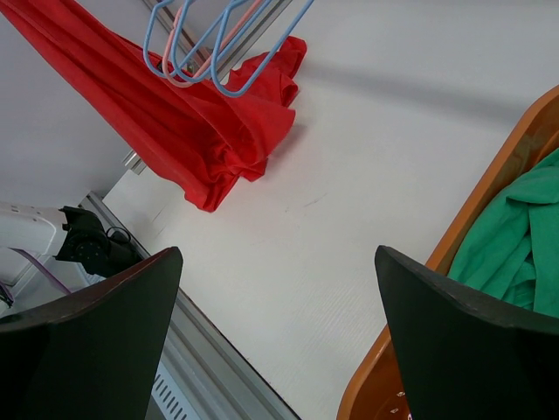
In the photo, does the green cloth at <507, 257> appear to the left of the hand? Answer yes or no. no
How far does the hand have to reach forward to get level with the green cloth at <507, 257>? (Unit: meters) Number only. 0.053
